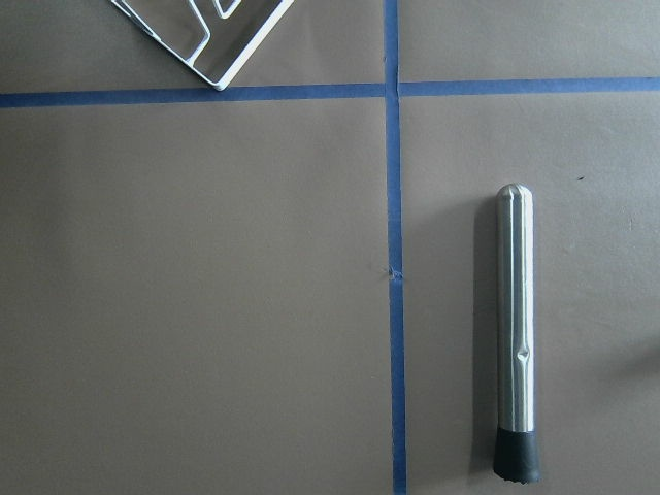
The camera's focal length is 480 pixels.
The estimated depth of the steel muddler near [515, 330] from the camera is 34 centimeters.
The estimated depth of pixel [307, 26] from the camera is 34 centimeters.
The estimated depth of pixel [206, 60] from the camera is 34 centimeters.
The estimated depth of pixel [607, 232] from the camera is 35 centimeters.
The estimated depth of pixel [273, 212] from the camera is 35 centimeters.
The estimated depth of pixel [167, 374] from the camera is 35 centimeters.
